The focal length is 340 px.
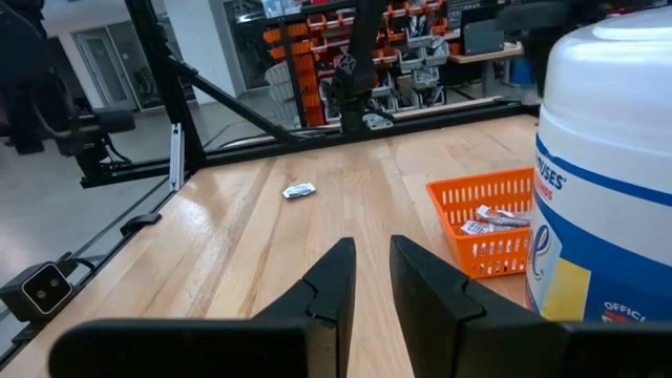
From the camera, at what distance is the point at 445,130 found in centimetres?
69.9

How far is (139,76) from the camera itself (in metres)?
4.497

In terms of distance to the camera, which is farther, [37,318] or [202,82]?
[202,82]

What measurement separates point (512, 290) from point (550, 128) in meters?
0.213

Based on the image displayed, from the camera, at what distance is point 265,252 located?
0.413 meters

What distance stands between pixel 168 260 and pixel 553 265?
1.414 ft

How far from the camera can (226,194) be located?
23.69 inches

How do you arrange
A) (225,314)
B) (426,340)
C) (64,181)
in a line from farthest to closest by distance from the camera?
(64,181) > (225,314) > (426,340)

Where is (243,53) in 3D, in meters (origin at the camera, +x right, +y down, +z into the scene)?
(-1.231, -1.832, 4.503)

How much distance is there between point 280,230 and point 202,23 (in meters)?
4.736

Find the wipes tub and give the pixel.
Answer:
(620, 158)

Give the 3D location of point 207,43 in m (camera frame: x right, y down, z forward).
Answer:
(-1.671, -1.918, 4.402)

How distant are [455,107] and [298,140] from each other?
14.34 inches

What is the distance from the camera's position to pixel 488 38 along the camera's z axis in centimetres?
219.3

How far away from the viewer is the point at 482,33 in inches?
85.75

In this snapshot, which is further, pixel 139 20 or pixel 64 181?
pixel 64 181

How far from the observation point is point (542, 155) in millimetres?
131

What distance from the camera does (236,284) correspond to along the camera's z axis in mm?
368
